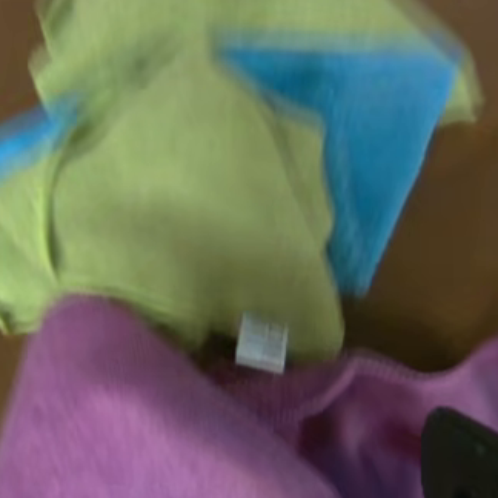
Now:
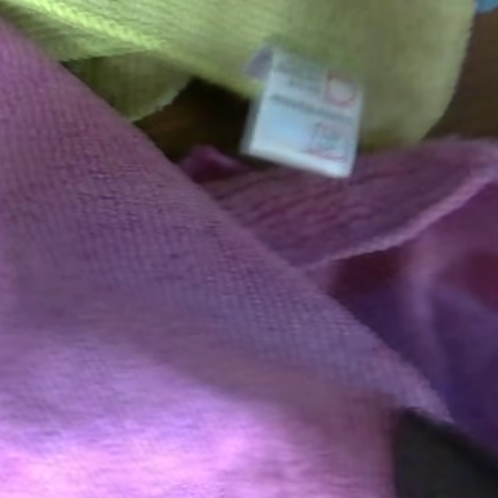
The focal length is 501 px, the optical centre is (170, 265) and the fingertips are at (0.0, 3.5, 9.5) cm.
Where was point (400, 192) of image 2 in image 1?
[318, 383]
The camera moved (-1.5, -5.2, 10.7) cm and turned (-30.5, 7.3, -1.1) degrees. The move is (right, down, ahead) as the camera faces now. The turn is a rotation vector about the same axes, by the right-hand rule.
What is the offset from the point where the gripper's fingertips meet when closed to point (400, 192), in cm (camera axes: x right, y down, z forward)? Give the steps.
In image 1: (318, 383)
Lens distortion: small
Corrected for the turn = (318, 383) rotated by (30.5, -7.3, 1.1) degrees = (252, 112)
Shift in x = 252 − 400 = -148 px
Pixels from centre = 252 − 170 = 82 px
Depth = (focal length × move right − pixels from centre × move ahead) ÷ shift = (501 × (-1.5) − 82 × 10.7) ÷ (-148) = (-751.5 − 877.4) ÷ (-148) = -1628.9 ÷ (-148) = 11.0 cm
Right of the camera = (x − centre x) × depth ÷ focal length = (400 − 170) × 11.0 ÷ 501 = 5.0 cm
Down from the camera = (y − centre y) × depth ÷ focal length = (192 − 265) × 11.0 ÷ 501 = -1.6 cm
From the fingertips = (right, down, depth) − fingertips = (5.0, -1.6, 11.0) − (0.0, 3.5, 9.5) = (5.0, -5.1, 1.5) cm
Would closing now pinch that exact spot? no
